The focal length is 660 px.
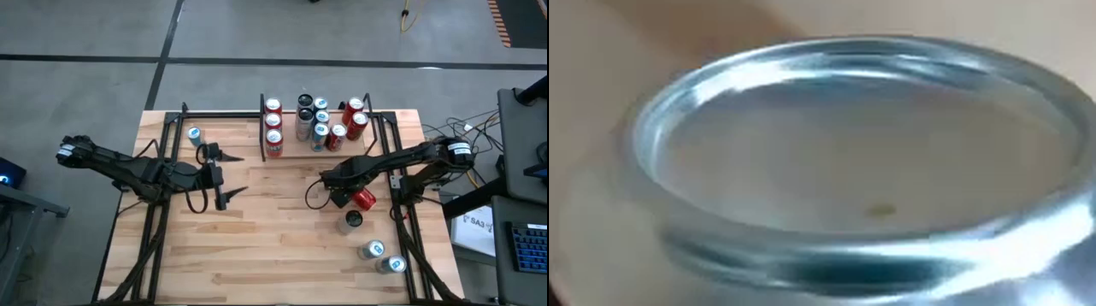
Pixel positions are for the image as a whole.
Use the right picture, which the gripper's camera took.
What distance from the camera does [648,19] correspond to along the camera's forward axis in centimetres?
12.7

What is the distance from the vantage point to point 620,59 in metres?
0.13

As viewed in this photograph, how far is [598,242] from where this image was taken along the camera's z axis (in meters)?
0.06

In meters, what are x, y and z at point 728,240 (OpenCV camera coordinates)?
(-0.008, 0.007, 0.054)

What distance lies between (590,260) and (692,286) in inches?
0.49

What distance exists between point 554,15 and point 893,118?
7.6 centimetres

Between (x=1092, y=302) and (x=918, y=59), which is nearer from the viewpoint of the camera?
(x=1092, y=302)

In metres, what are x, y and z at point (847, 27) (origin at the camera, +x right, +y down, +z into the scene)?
(0.005, -0.026, 0.137)

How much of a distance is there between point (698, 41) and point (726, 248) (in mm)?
85

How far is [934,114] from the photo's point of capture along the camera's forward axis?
0.08 metres

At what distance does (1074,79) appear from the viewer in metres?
0.16

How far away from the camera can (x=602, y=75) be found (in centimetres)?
12.9

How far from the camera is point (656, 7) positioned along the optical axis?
12.6cm

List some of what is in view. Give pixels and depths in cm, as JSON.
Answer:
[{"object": "red can", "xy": [873, 274], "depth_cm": 5.1}]

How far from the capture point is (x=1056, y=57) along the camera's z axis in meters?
0.15
